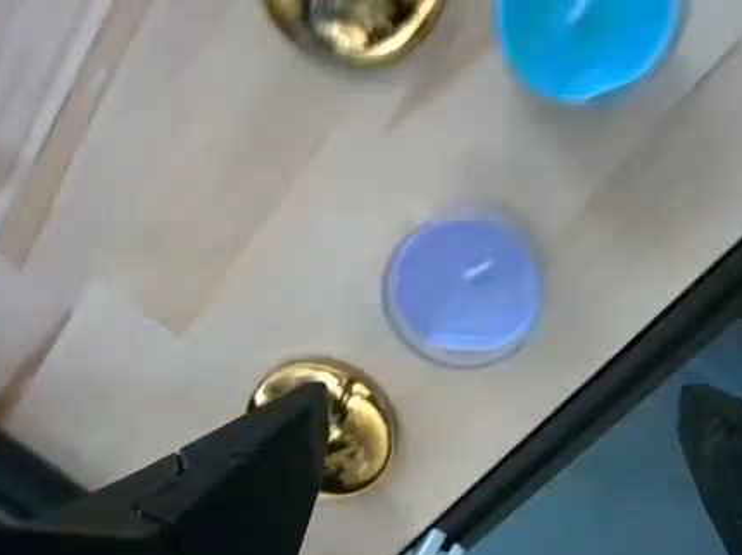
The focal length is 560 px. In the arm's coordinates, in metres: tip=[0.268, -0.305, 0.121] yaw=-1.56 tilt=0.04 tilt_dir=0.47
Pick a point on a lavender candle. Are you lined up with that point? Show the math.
Lavender candle: pixel (465, 290)
Spot straight below the gripper: (486, 299)
Gap right in the picture ≈ -0.007 m
Gap up in the picture ≈ 0.003 m
Picture right, in the arm's axes = (cos(yaw), sin(yaw)) = (cos(-1.56), sin(-1.56)) = (0.011, -1.000)
Picture up, in the arm's axes = (-sin(yaw), cos(yaw)) = (1.000, 0.011)
Move = gap right × picture right + gap up × picture up = -0.007 × (0.011, -1.000) + 0.003 × (1.000, 0.011) = (0.003, 0.007) m
Goal = tip + move = (0.268, -0.305) + (0.003, 0.007) = (0.271, -0.298) m
Distance to move = √(0.003² + 0.007²) = 0.008 m
Lined up (within 0.02 m)? 0.008 < 0.02, so yes
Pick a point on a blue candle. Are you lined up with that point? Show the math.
Blue candle: pixel (589, 38)
Spot straight below the gripper: (486, 299)
Gap right in the picture ≈ 0.028 m
Gap up in the picture ≈ 0.078 m
Picture right, in the arm's axes = (cos(yaw), sin(yaw)) = (cos(-1.56), sin(-1.56)) = (0.011, -1.000)
Picture up, in the arm's axes = (-sin(yaw), cos(yaw)) = (1.000, 0.011)
Move = gap right × picture right + gap up × picture up = 0.028 × (0.011, -1.000) + 0.078 × (1.000, 0.011) = (0.078, -0.027) m
Goal = tip + move = (0.268, -0.305) + (0.078, -0.027) = (0.346, -0.332) m
Distance to move = √(0.078² + (-0.027)²) = 0.083 m
Lined up (within 0.02 m)? 0.083 ≥ 0.02, so no
